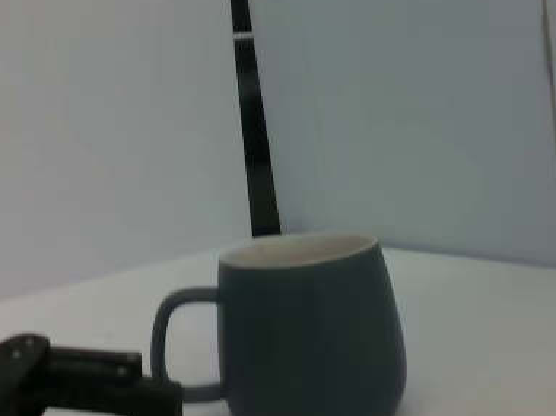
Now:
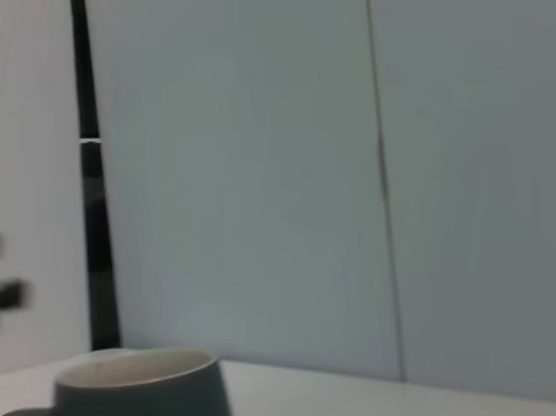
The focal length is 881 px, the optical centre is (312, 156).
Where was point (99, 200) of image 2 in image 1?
[255, 95]
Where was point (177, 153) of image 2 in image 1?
[327, 43]
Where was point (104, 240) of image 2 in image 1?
[260, 133]
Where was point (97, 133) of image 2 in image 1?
[249, 26]
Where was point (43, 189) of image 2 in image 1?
[199, 83]
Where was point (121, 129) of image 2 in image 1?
[272, 21]
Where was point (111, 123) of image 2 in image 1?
[262, 16]
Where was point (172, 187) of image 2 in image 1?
[324, 78]
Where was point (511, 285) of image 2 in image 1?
out of view
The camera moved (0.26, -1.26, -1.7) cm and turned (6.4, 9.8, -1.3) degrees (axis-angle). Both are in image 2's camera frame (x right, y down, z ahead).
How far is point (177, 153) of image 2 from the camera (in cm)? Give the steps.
In image 1: (327, 43)
Lens distortion: small
Without the rotation = (327, 43) rotated by (-6.4, -9.8, 1.3) degrees = (177, 140)
Disparity in y = 140 - 153 = -13 px
Pixels from centre = 140 - 156 = -16 px
Depth = (focal length * move down - pixels from centre * move ahead) / disparity = (881 * (-1.26) - (-16) * (-1.7)) / (-13) = (-1110.06 - 27.2) / (-13) = -1137.26 / (-13) = 87.5 cm
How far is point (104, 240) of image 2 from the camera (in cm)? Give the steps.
In image 1: (260, 133)
Lens distortion: small
Without the rotation = (260, 133) rotated by (-6.4, -9.8, 1.3) degrees = (105, 230)
Disparity in y = 230 - 240 = -10 px
Pixels from centre = 230 - 156 = 74 px
Depth = (focal length * move down - pixels from centre * move ahead) / disparity = (881 * (-1.26) - 74 * (-1.7)) / (-10) = (-1110.06 - (-125.8)) / (-10) = -984.26 / (-10) = 98.4 cm
